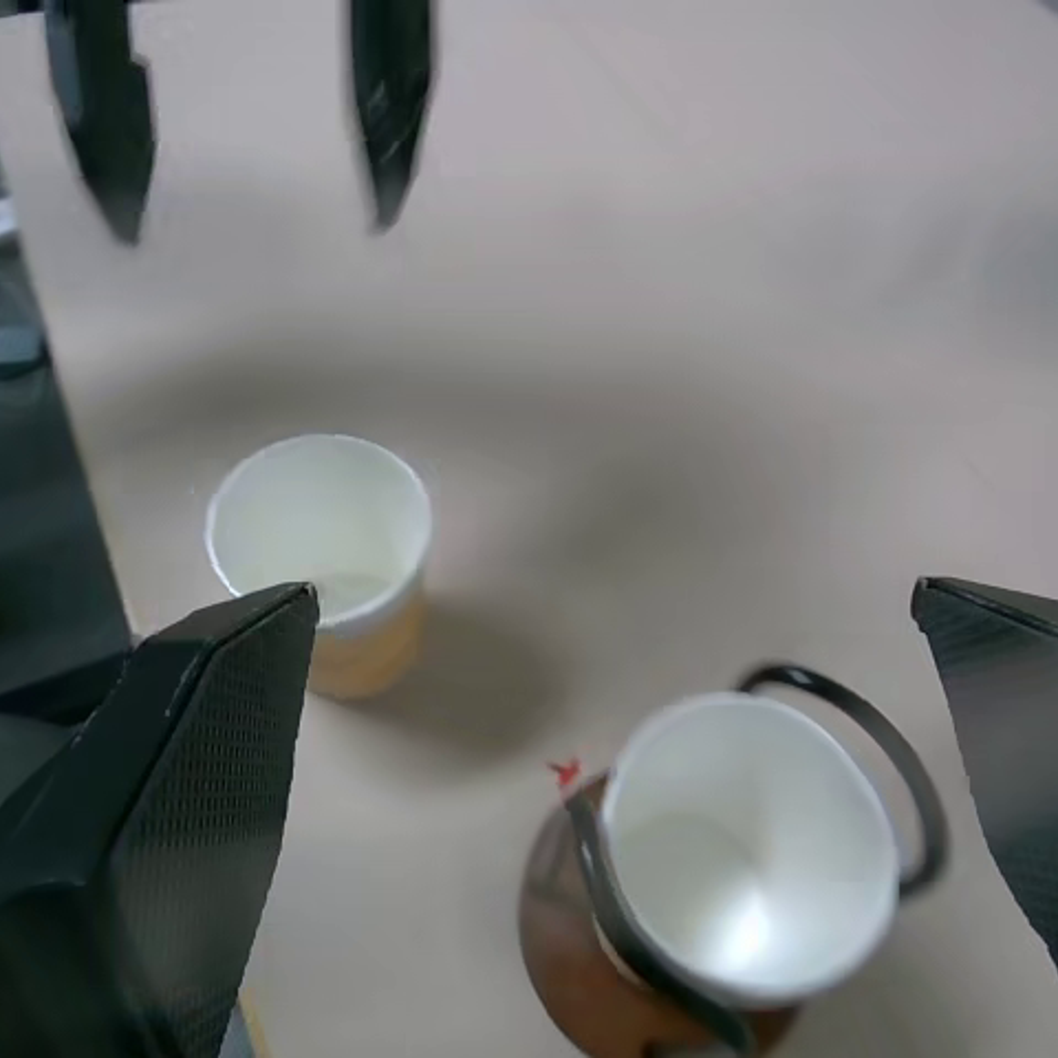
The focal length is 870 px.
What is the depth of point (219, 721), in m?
0.073
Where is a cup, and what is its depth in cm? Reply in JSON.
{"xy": [322, 508], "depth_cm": 31.9}
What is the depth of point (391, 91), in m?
0.201
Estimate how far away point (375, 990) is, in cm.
28.7
